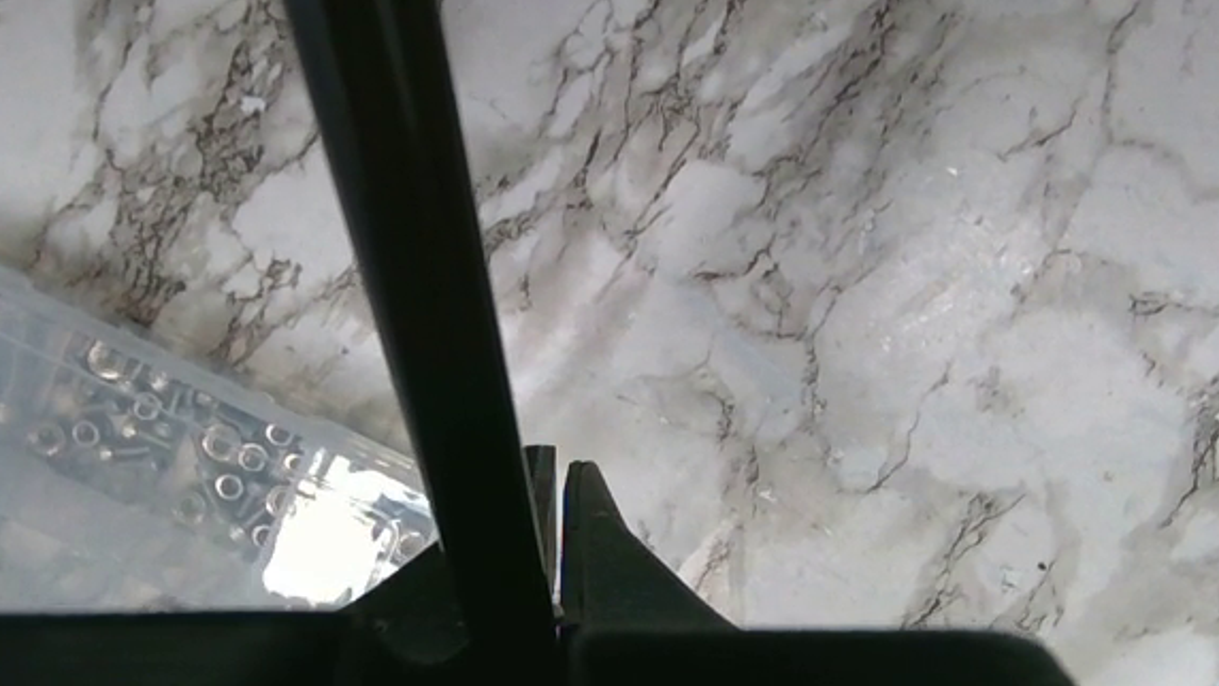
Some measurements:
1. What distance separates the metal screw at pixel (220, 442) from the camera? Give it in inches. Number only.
11.5
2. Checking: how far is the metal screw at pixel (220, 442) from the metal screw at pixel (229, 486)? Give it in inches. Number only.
0.6
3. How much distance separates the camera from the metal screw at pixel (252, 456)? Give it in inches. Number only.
11.6
